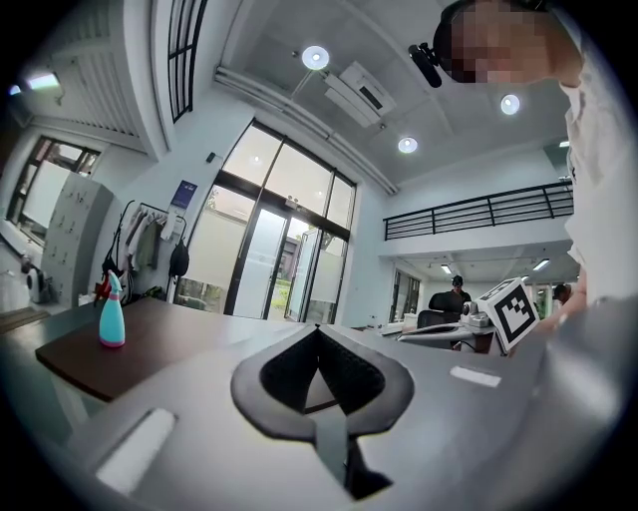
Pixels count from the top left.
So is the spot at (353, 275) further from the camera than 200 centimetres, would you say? Yes
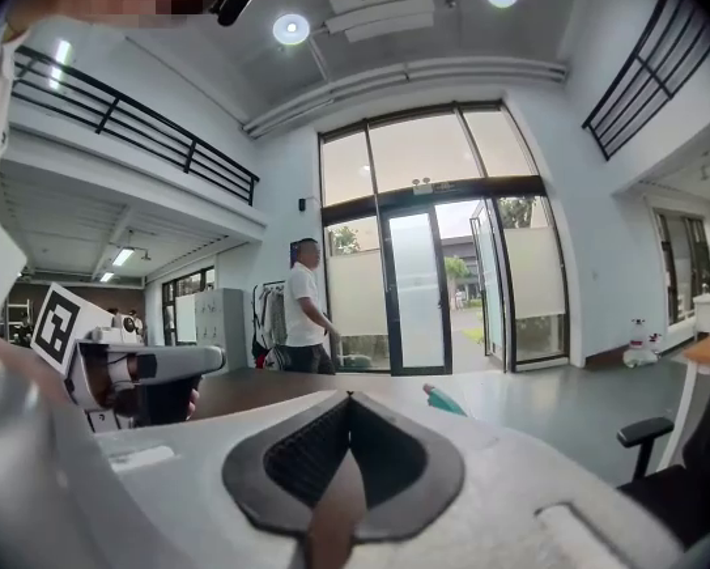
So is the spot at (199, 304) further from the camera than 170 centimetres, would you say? Yes
